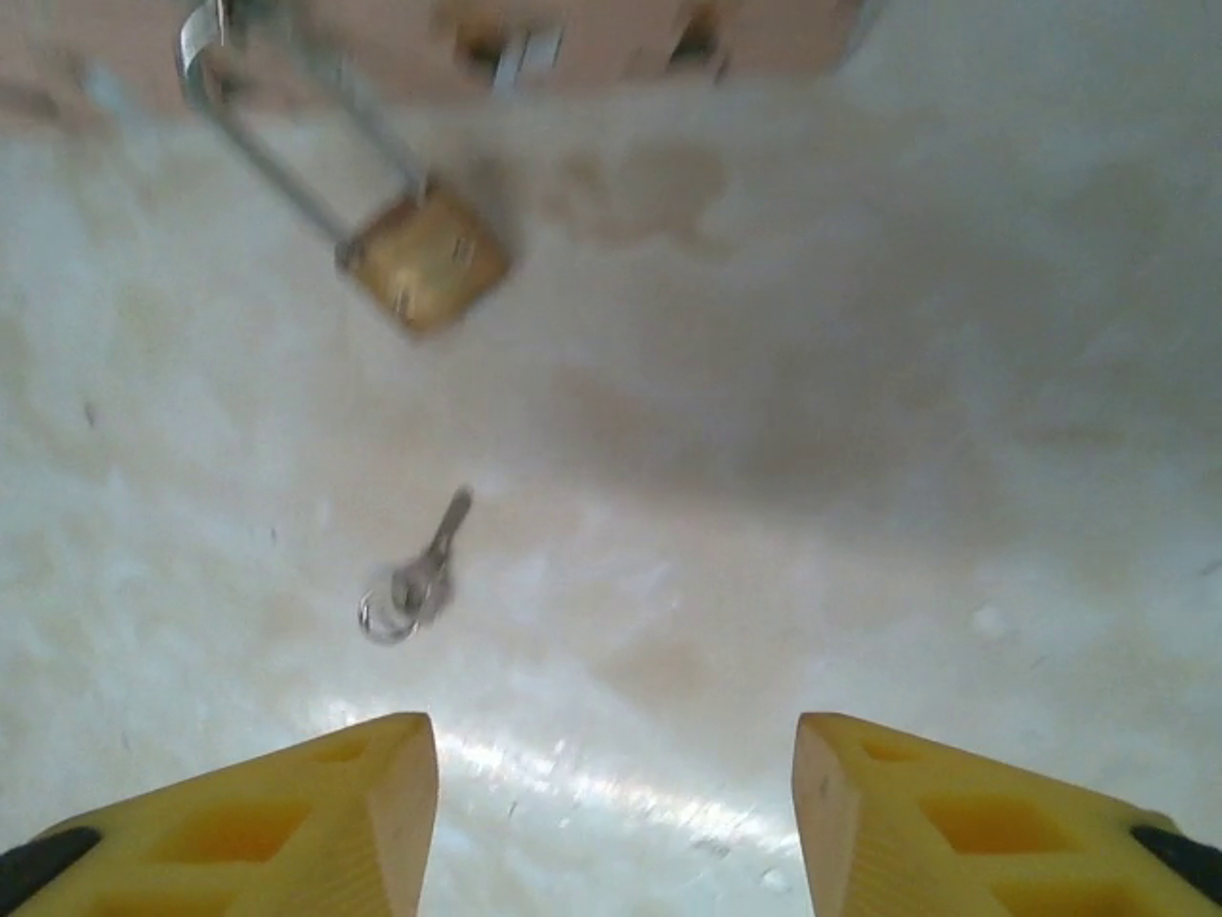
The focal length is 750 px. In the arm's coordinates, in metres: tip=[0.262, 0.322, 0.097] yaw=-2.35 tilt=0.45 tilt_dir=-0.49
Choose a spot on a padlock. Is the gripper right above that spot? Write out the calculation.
Padlock: at (424, 258)
Going straight down, the gripper lands at: (664, 607)
Gap right in the picture: about -0.051 m
Gap up in the picture: about 0.080 m
Picture right, in the arm's axes = (cos(yaw), sin(yaw)) = (cos(-2.35), sin(-2.35)) = (-0.703, -0.711)
Picture up, in the arm's axes = (-sin(yaw), cos(yaw)) = (0.711, -0.703)
Move = gap right * picture right + gap up * picture up = -0.051 * (-0.703, -0.711) + 0.080 * (0.711, -0.703) = (0.093, -0.020) m
Target = tip + move = (0.262, 0.322) + (0.093, -0.020) = (0.355, 0.302) m
Distance to move = sqrt(0.093^2 + (-0.020)^2) = 0.095 m
Lined up (within 0.02 m)? 0.095 >= 0.02, so no
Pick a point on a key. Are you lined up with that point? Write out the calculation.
Key: at (424, 574)
Going straight down, the gripper lands at: (664, 607)
Gap right in the picture: about -0.060 m
Gap up in the picture: about 0.007 m
Picture right, in the arm's axes = (cos(yaw), sin(yaw)) = (cos(-2.35), sin(-2.35)) = (-0.703, -0.711)
Picture up, in the arm's axes = (-sin(yaw), cos(yaw)) = (0.711, -0.703)
Move = gap right * picture right + gap up * picture up = -0.060 * (-0.703, -0.711) + 0.007 * (0.711, -0.703) = (0.047, 0.038) m
Target = tip + move = (0.262, 0.322) + (0.047, 0.038) = (0.309, 0.360) m
Distance to move = sqrt(0.047^2 + 0.038^2) = 0.060 m
Lined up (within 0.02 m)? 0.060 >= 0.02, so no
